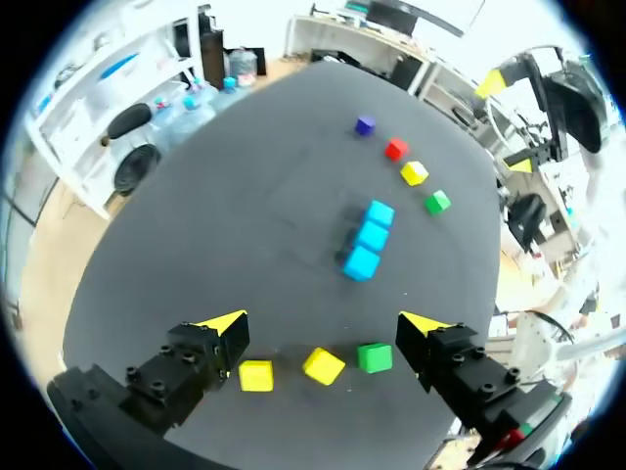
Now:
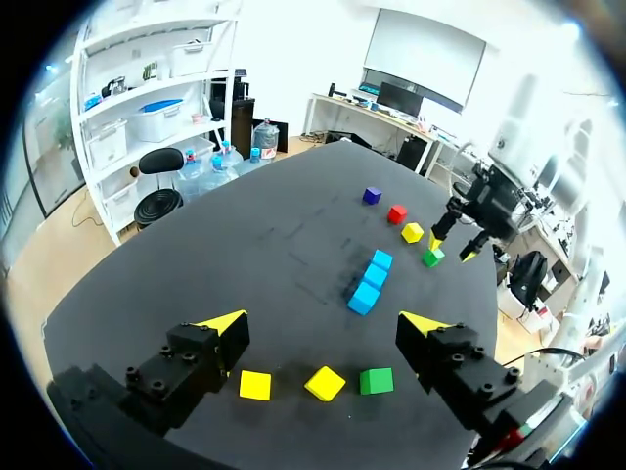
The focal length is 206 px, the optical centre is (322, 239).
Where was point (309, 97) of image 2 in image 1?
[288, 18]
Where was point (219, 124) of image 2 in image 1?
[188, 63]
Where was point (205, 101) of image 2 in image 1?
[169, 44]
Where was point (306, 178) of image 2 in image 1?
[286, 111]
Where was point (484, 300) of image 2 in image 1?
[487, 254]
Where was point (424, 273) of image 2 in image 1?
[427, 223]
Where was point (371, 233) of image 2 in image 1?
[366, 175]
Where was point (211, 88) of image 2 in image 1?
[173, 30]
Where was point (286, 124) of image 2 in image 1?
[262, 49]
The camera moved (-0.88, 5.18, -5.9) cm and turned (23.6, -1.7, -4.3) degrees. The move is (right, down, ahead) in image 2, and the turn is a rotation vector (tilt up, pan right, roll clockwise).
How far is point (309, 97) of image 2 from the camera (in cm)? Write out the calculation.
Same point in image 1: (288, 18)
Lens distortion: too large to triangulate
Estimated depth ≈ 232.9 cm
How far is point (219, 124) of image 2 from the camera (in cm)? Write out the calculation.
Same point in image 1: (188, 63)
Lens distortion: too large to triangulate
Estimated depth ≈ 126.1 cm
